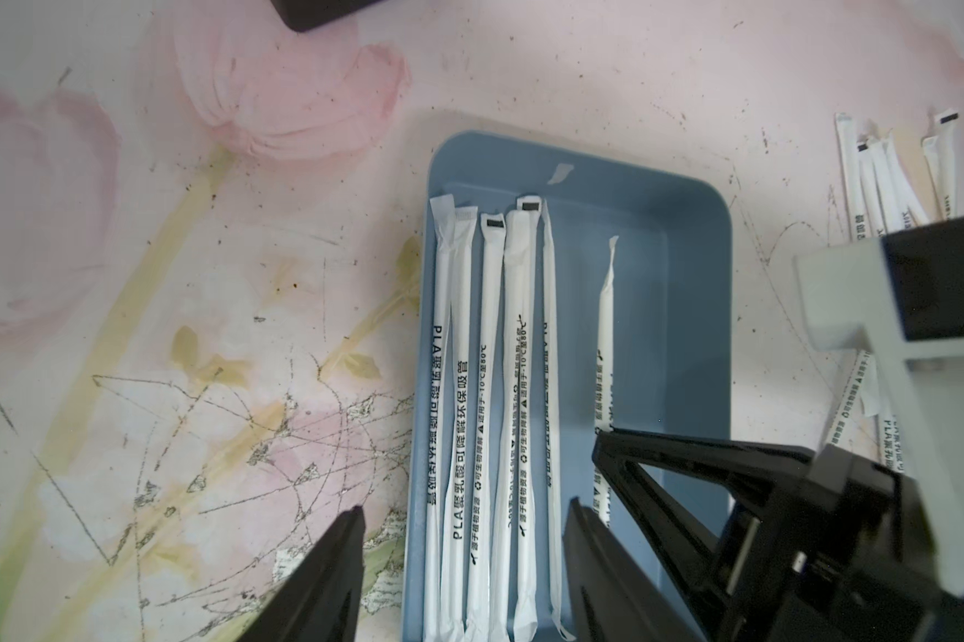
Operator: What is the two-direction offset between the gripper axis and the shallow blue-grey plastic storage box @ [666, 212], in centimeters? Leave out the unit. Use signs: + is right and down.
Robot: [13.1, -3.9]
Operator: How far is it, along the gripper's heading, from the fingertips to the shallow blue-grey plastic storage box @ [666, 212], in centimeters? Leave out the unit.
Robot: 18.6
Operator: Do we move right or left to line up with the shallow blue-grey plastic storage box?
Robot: right
